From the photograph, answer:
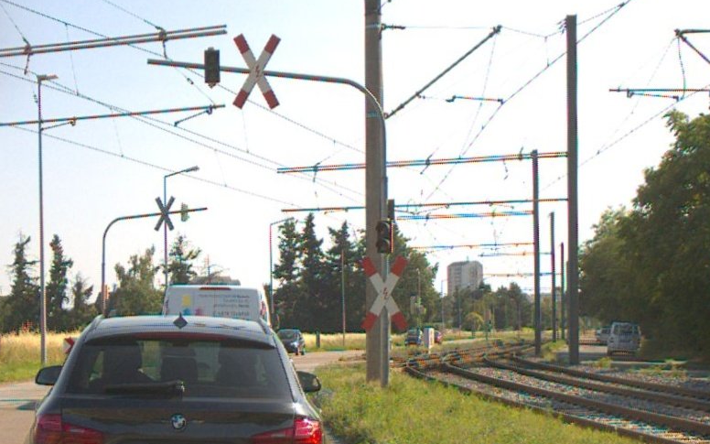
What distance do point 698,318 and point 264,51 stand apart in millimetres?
38066

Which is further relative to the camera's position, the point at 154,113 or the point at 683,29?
the point at 154,113

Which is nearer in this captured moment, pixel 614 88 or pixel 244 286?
pixel 244 286

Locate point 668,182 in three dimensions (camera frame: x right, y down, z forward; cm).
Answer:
(1276, -151, 6274)

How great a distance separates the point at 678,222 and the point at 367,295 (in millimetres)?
34574

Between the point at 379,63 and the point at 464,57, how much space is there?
1.71 meters

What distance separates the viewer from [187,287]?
77.8 ft

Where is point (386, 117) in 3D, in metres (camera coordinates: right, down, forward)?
(0.61, -1.98, 29.91)

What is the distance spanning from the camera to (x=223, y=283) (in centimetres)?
2418

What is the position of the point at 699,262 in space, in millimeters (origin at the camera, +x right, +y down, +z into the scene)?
(13280, 1525, 59245)

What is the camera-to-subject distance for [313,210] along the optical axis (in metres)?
58.2

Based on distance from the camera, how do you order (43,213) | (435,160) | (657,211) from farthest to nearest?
(657,211), (435,160), (43,213)

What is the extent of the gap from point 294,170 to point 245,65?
3265 cm

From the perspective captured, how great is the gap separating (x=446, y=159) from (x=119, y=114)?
2584 cm

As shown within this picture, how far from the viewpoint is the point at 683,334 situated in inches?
2930

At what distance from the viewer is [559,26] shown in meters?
57.2

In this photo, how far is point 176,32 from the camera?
33.1 metres

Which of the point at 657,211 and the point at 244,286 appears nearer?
the point at 244,286

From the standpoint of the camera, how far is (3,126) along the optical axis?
112 feet

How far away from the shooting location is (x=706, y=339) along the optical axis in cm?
6622

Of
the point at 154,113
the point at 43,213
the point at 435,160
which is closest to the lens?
the point at 154,113

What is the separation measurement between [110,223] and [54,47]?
22.1m

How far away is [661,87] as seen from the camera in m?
30.3
